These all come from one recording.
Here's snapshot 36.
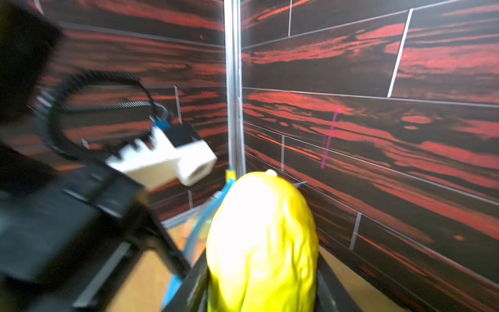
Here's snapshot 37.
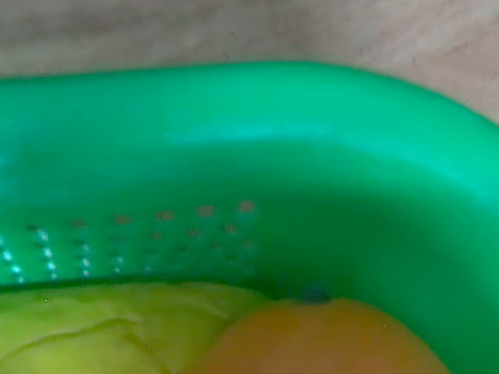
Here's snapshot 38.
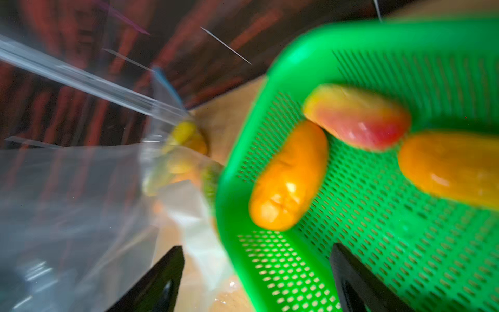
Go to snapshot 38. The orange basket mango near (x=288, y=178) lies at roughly 8.4 inches from the camera.
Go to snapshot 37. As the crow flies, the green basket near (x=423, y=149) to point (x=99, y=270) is 2.9 inches.
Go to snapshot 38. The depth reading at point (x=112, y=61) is 17.3 inches.
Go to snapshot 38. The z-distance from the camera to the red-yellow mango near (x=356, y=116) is 7.2 inches.
